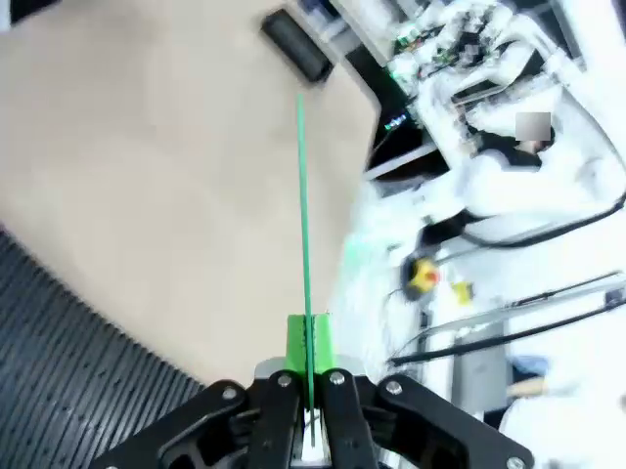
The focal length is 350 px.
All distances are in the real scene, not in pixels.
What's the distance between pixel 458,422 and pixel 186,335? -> 31.7cm
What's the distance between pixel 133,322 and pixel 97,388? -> 8.0cm
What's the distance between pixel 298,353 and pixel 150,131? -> 35.6cm
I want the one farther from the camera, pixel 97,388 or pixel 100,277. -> pixel 100,277
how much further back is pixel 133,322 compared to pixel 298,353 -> 17.7cm
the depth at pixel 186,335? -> 34.5cm
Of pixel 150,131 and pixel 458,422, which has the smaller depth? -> pixel 458,422
